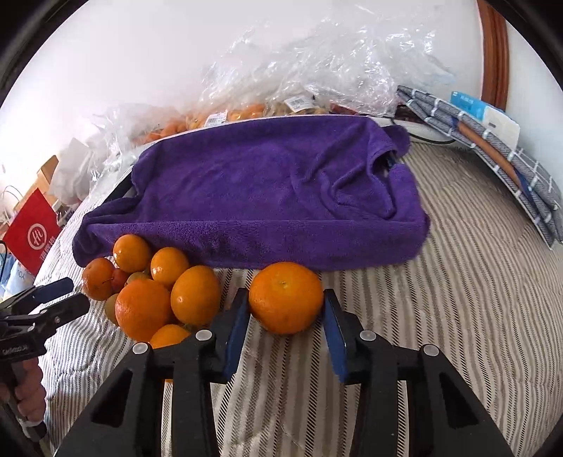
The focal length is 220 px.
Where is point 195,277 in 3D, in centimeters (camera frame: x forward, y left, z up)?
(12.3, 5.5, -2.3)

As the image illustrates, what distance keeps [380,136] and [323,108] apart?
164 millimetres

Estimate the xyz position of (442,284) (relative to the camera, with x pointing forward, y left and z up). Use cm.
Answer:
(12.1, -11.0, -3.1)

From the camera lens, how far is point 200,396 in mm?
47

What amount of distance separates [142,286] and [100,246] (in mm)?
139

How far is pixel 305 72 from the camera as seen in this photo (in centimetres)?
29.5

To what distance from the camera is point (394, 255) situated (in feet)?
0.41

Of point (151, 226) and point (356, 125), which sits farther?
point (356, 125)

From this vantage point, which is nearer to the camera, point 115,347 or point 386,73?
point 115,347

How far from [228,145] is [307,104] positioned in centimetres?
14.8

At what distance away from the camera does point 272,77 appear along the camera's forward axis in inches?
12.82

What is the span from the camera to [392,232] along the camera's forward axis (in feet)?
0.38

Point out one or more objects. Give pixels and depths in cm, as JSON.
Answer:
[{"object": "striped quilted bed", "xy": [457, 281], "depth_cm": 11.9}, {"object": "purple towel", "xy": [267, 197], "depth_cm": 19.6}]

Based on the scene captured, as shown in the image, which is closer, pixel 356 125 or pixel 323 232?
pixel 323 232

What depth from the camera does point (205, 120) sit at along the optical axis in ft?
1.18

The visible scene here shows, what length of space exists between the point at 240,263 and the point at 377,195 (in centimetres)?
12.0

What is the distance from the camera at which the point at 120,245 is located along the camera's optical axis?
0.14m

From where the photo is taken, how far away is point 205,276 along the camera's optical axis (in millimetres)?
126
